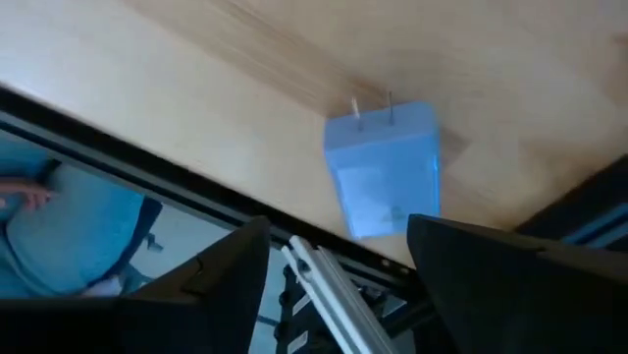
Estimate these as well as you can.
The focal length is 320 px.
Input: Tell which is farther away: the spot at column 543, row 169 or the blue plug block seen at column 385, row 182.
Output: the spot at column 543, row 169
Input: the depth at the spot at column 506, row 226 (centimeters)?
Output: about 18.4 centimeters
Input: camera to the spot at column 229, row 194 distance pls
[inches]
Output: about 7.4 inches
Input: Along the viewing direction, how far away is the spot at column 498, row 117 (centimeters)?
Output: about 14.3 centimeters
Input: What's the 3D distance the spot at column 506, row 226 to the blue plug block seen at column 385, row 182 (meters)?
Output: about 0.100 meters
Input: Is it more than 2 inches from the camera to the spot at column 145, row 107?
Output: yep
